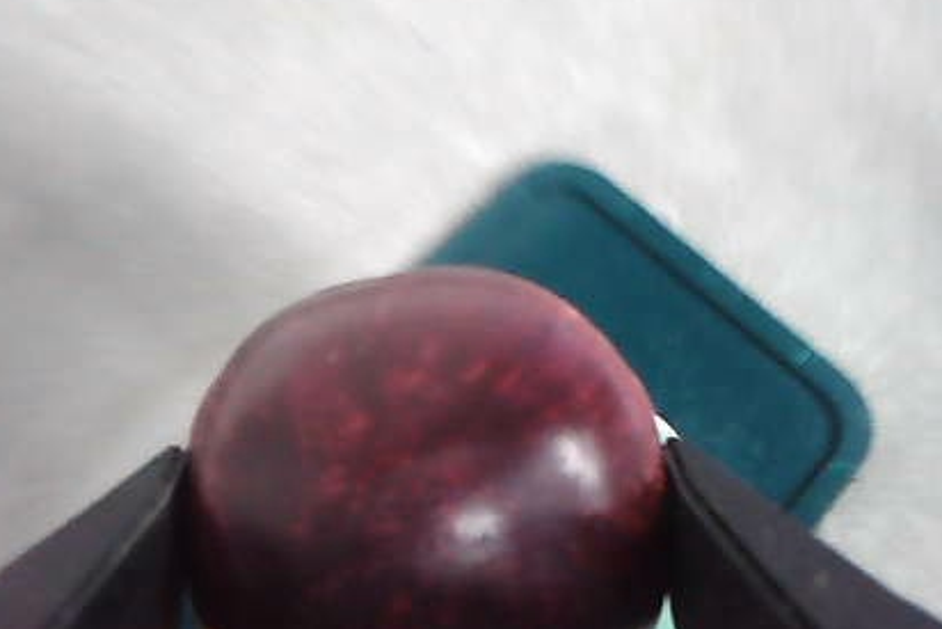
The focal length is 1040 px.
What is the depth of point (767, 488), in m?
0.363
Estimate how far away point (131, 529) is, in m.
0.101
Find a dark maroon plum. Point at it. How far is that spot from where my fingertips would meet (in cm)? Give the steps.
Where the fingertips would meet: at (436, 472), depth ≈ 12.3 cm
Dark maroon plum: at (428, 472), depth ≈ 10.1 cm
Forward = object depth − fingertip depth = 10.1 − 12.3 = -2.2 cm
Right of the fingertips ≈ -0.1 cm
Down from the fingertips ≈ -0.5 cm
Distance = √(forward² + right² + down²) = √((-2.2)² + (-0.1)² + (-0.5)²) = 2.3 cm
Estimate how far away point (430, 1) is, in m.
0.446
